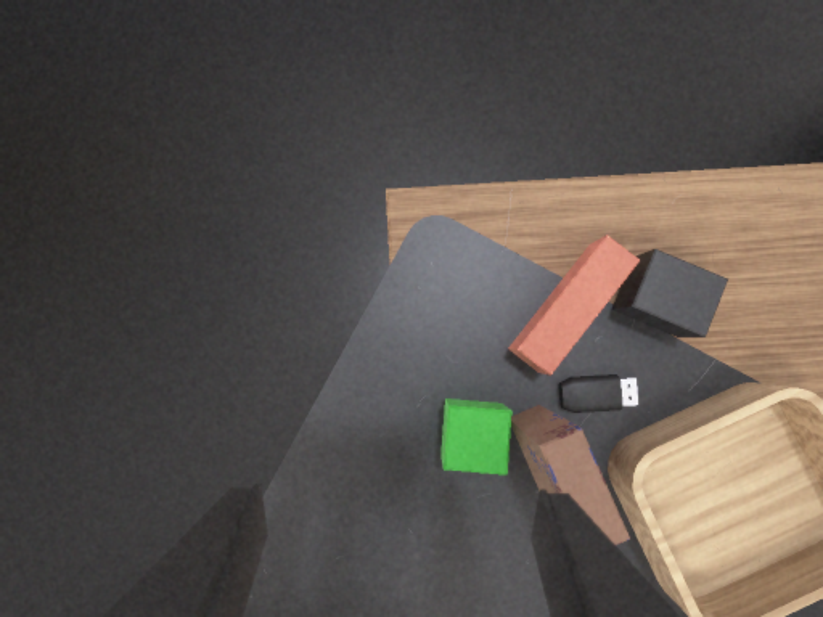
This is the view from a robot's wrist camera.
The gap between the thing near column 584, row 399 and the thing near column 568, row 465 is 1.0 cm.
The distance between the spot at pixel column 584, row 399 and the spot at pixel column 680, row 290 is 7.2 cm.
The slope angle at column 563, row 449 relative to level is 1°.
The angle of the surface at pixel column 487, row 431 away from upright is 90°.
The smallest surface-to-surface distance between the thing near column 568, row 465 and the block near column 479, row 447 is 0.4 cm.
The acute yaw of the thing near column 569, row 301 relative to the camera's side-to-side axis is 51°.
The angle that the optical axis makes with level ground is 86°.
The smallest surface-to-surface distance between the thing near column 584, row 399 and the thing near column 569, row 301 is 1.2 cm.
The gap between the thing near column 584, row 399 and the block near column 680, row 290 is 3.0 cm.
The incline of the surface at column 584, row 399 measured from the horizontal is 2°.
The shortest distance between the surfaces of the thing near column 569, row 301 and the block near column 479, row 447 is 2.5 cm.
